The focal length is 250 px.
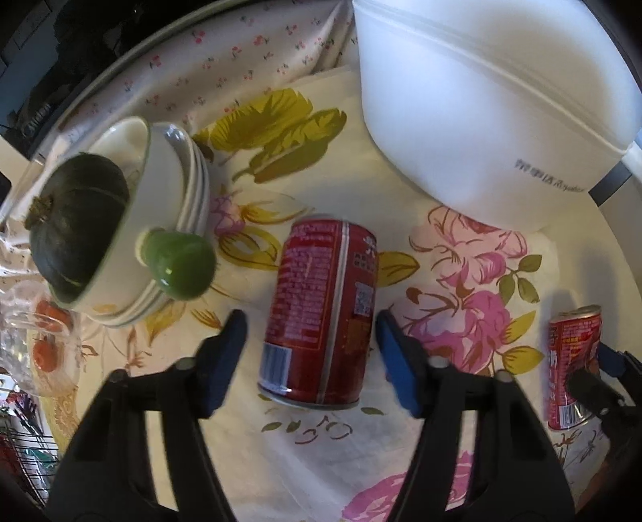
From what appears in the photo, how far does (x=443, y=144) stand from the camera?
0.335 feet

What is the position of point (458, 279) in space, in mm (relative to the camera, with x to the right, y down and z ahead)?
(93, 15, 136)

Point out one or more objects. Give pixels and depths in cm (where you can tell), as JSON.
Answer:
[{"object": "cooker", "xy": [482, 105], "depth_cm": 6.5}, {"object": "upright red drink can", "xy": [321, 309], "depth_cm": 9.6}, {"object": "squash", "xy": [76, 225]}]

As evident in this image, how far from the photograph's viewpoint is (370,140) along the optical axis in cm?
17.9

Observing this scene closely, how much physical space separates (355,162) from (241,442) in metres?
0.214

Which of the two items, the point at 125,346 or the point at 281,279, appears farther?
the point at 125,346

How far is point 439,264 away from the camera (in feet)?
0.461

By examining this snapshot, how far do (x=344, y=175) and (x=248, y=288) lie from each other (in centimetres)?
10.4

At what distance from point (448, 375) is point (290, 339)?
6.2cm

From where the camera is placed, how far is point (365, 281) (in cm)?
10.5

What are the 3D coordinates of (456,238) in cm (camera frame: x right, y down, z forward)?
(9.7, -1.1, 14.3)

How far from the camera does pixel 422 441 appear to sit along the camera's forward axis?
0.046 meters

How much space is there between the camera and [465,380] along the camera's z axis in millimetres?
67

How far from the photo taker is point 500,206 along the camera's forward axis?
0.100 m

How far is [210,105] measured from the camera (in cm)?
20.8

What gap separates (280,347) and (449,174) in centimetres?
12.1

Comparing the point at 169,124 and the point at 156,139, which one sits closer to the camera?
the point at 156,139

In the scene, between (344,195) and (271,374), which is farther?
(344,195)
